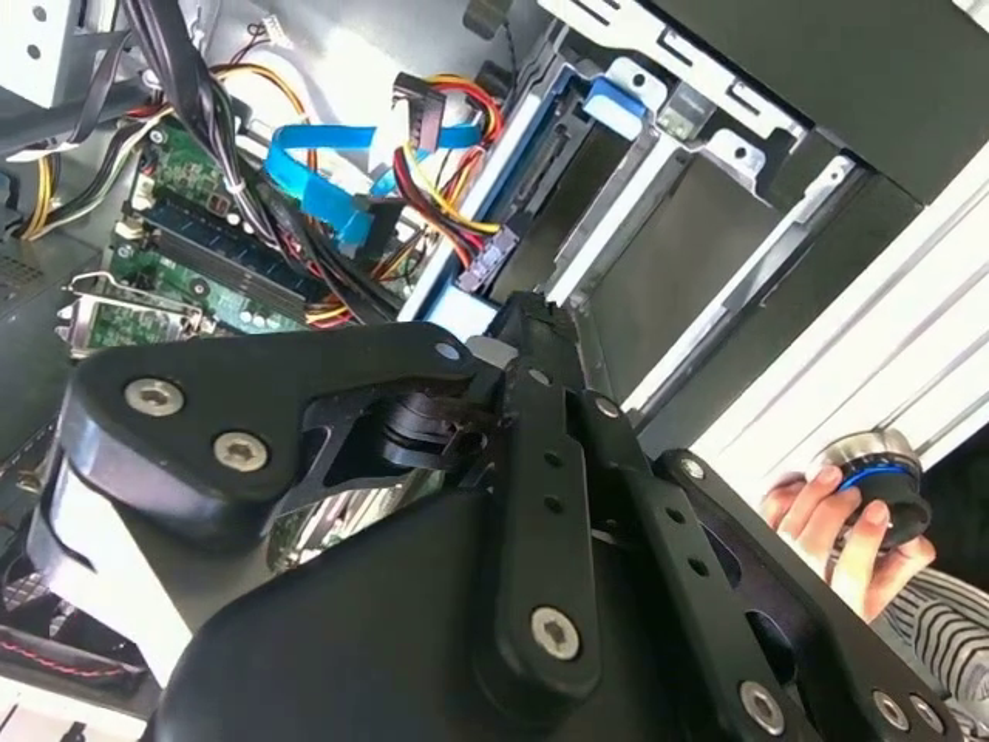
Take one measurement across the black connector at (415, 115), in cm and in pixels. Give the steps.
True size: about 1.7 cm
Endpoints: (411, 141), (421, 80)
Size in pixels = sqrt((421 - 411)^2 + (141 - 80)^2) = 62 px
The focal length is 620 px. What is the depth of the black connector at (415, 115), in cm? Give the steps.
Distance from the camera = focal length * true size / size in pixels = 620 * 1.7 / 62 = 17.0 cm
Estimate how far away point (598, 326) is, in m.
0.33
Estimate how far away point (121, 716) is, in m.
0.31
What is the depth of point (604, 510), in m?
0.10
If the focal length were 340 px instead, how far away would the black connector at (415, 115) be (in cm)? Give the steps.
Distance from the camera = focal length * true size / size in pixels = 340 * 1.7 / 62 = 9.3 cm
